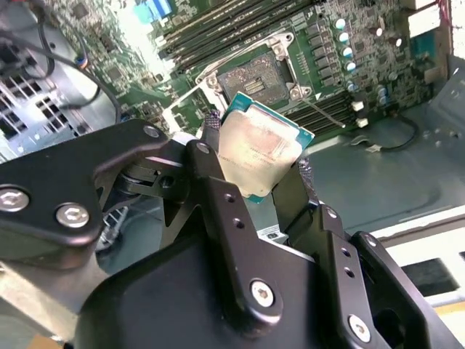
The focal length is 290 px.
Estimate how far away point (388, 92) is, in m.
0.291
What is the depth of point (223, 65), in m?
0.279
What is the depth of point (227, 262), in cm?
6.6
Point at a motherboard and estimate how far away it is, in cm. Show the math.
Position in the image: (175, 59)
Opposite edges: (89, 67), (434, 67)
Span in the image = 434 - 89 = 345 px
True span: about 32.6 cm
Distance from the camera = focal length * true span / span in the image = 290 * 32.6 / 345 = 27.4 cm
